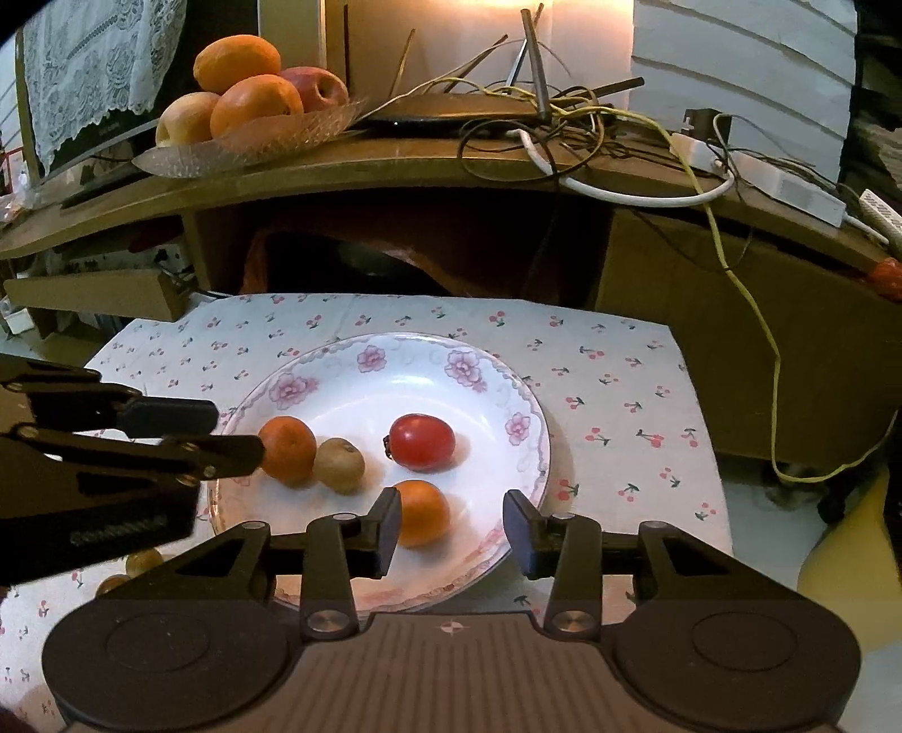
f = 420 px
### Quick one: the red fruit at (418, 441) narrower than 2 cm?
No.

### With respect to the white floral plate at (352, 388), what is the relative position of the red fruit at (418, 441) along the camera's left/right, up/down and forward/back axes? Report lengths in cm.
4.7 cm right, 2.8 cm down, 5.4 cm back.

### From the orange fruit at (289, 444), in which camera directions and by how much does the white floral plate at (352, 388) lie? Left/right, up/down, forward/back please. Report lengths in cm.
1.9 cm right, 3.0 cm up, 6.1 cm forward.

